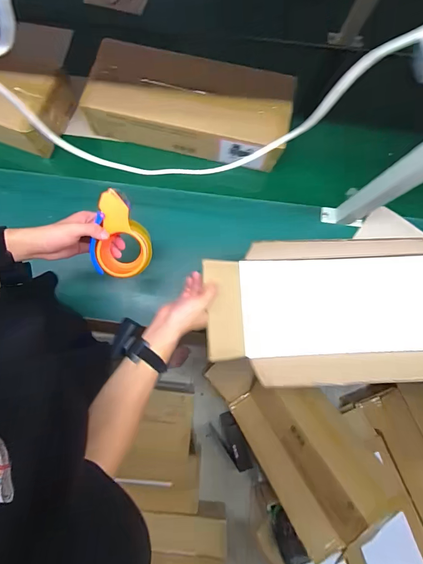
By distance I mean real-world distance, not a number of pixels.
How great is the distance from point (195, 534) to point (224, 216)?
1113 mm

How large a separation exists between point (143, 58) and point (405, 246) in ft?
2.317

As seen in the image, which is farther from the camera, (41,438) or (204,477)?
(204,477)

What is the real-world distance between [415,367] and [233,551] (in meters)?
1.549

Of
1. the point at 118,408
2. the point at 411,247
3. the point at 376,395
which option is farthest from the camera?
the point at 376,395

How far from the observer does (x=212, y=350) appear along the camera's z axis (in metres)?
0.576

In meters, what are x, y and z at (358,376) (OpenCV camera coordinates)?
(0.236, 0.148, 0.560)

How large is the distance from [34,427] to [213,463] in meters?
1.244

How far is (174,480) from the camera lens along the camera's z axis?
1.241 meters

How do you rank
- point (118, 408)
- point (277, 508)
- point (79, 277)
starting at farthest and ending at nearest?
1. point (277, 508)
2. point (79, 277)
3. point (118, 408)

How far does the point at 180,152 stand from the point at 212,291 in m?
0.430

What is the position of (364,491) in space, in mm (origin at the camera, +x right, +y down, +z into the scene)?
(402, 550, 960)

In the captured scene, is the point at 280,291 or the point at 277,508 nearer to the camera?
the point at 280,291

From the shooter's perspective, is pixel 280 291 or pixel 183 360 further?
pixel 183 360

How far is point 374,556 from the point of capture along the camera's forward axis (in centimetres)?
114.6

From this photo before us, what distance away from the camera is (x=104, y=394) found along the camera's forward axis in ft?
1.510

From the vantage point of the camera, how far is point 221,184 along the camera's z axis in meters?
0.789

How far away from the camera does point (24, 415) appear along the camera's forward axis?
1.304ft

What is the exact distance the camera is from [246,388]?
124.9cm

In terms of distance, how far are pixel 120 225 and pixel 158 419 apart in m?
0.944

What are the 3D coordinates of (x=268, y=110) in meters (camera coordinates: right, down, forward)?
(0.125, -0.386, 0.674)

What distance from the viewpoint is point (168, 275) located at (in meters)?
0.759

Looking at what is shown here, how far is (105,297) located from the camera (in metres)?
0.742
